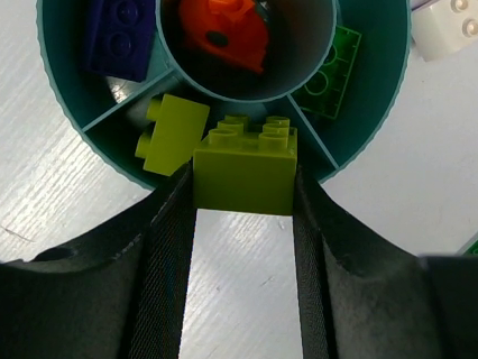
Does the end effector need a leftward or rightward shift to align with the dark purple brick located at (123, 8)?
=> From what I can see, left.
What is the fingertip distance to the lime-green brick located at (246, 166)?
=> Distance is 14 millimeters.
Please report the distance between the lens and the dark purple brick located at (123, 8).
=> 208 millimeters from the camera.
